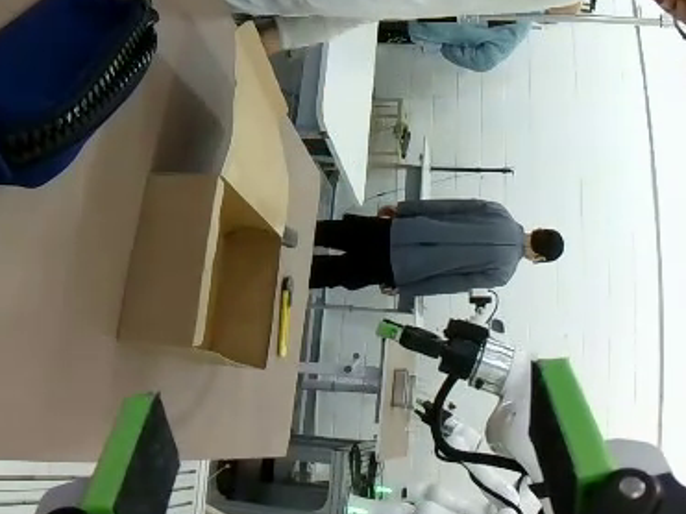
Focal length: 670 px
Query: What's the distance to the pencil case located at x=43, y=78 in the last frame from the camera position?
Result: About 1.3 ft
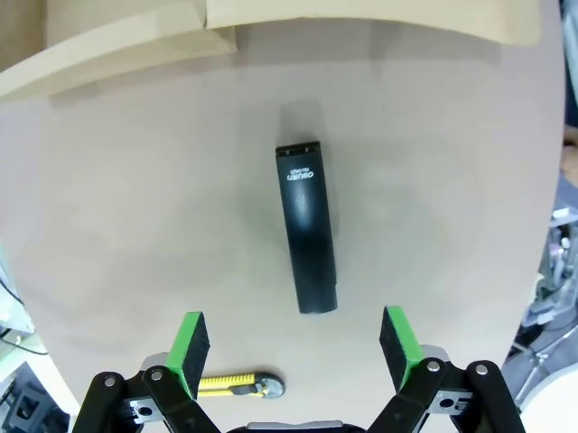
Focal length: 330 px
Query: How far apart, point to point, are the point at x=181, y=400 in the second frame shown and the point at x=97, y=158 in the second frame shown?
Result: About 0.8 ft
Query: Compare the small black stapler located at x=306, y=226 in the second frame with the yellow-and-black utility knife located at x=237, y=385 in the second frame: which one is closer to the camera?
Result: The small black stapler
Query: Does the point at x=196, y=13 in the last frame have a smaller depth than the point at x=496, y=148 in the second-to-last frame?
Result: Yes
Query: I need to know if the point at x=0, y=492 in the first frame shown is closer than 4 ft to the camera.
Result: Yes
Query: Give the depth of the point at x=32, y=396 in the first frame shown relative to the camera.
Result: About 1.7 ft
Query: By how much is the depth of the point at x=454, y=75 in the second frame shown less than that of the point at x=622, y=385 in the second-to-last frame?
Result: 12.9 ft
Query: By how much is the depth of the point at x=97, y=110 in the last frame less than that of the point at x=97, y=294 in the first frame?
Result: 1.3 ft
